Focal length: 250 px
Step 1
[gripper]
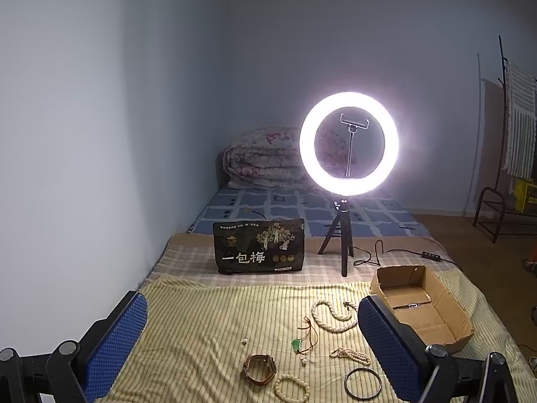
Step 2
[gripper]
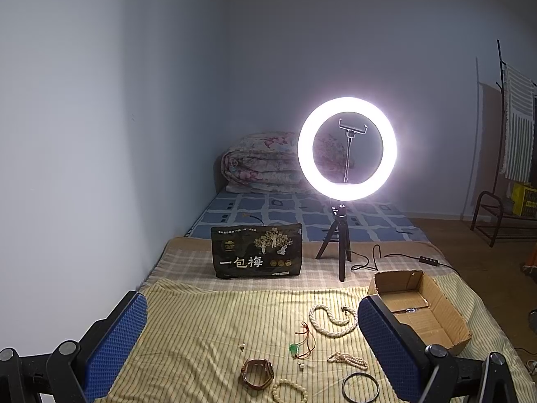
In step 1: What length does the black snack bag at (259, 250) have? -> About 9.4 inches
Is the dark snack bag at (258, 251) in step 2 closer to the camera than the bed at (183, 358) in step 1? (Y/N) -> N
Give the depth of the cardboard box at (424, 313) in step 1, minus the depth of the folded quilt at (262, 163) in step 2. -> -35.4 inches
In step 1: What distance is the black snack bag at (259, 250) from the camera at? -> About 26.2 inches
